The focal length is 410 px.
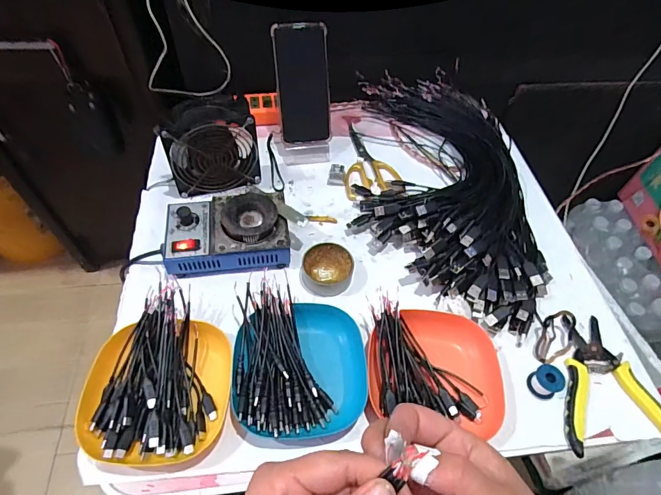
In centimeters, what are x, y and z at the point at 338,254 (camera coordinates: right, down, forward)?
(1.0, 0.9, 52.2)

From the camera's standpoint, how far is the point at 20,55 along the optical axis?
2.165 feet

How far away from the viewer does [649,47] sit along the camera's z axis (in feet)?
2.247

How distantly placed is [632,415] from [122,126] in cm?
84.2

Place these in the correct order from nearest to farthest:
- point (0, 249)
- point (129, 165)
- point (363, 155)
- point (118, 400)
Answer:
point (118, 400)
point (363, 155)
point (129, 165)
point (0, 249)

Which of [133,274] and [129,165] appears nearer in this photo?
[133,274]

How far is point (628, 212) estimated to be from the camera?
3.225ft

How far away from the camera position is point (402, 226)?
1.754 feet

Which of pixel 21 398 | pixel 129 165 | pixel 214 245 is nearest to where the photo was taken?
pixel 214 245

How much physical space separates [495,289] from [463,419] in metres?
0.155

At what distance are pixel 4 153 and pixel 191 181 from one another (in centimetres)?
46.9

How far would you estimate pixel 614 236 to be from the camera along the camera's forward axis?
970 millimetres

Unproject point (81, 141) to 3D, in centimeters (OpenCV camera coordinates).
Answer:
(-42.8, -18.3, 70.4)

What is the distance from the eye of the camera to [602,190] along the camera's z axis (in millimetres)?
1017

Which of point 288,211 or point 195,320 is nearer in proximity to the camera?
point 195,320

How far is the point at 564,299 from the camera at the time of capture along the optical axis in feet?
1.697

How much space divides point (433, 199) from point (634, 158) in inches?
25.70

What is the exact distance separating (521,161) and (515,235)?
183 mm

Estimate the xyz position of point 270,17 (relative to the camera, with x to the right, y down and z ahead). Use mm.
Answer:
(-95, -365, 648)

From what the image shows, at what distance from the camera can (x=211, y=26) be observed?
0.601 m

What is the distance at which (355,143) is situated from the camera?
0.675 meters

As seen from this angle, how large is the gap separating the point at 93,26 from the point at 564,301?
748mm

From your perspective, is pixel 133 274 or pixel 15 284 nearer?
pixel 133 274
